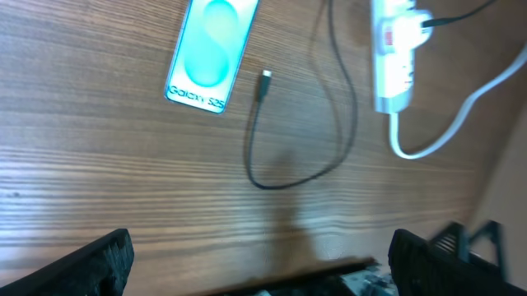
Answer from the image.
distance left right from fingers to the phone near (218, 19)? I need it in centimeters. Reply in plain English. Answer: To line the gripper up with the phone near (218, 19), it needs to move 4.9 cm to the left.
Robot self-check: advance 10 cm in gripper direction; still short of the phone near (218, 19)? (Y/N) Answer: Y
